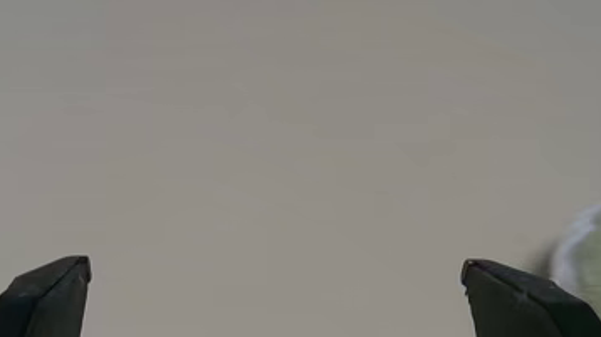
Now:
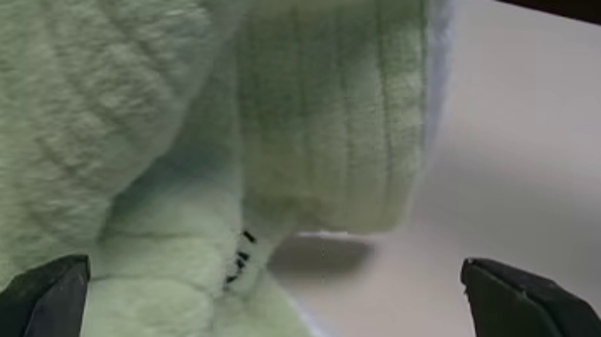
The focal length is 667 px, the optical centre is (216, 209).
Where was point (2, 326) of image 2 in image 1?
on the gripper
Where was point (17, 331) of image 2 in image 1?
on the gripper
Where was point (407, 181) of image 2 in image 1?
out of view
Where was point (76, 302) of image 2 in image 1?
on the gripper
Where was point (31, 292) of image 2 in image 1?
on the gripper
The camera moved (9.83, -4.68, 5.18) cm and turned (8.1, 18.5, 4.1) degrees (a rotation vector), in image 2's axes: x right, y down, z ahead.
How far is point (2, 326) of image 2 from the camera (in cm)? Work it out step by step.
Match in image 1: it moves with the camera, so can't triangulate
Depth by eye ~ 9.0 cm
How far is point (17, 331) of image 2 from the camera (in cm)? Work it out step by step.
Match in image 1: it moves with the camera, so can't triangulate
Depth by eye ~ 8.8 cm
